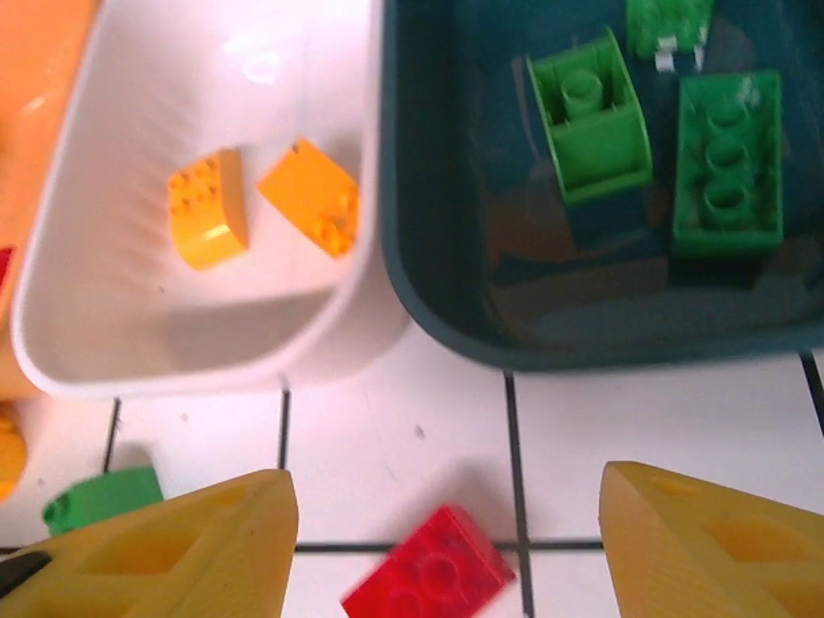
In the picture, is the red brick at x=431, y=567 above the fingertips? No.
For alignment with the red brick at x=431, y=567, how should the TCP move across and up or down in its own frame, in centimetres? Left 0.3 cm, down 8.1 cm.
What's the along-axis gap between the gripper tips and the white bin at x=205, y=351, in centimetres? 15.0 cm.
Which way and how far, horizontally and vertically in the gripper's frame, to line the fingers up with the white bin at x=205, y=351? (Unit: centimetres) Left 11.2 cm, down 6.5 cm.
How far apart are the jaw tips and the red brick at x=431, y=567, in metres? 0.093 m.
